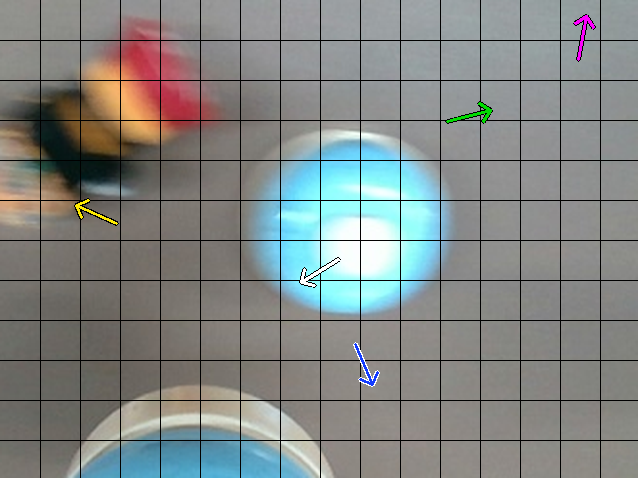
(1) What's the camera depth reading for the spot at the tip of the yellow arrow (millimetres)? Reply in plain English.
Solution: Somewhere near 263 mm.
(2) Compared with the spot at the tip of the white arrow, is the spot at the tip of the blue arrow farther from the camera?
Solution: Yes
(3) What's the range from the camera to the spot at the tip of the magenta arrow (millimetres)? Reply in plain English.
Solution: The depth is 263 mm.
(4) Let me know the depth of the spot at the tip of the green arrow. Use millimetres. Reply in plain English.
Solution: Around 267 mm.
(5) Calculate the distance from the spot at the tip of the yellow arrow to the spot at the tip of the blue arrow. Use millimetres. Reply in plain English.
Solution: The distance is about 130 mm.
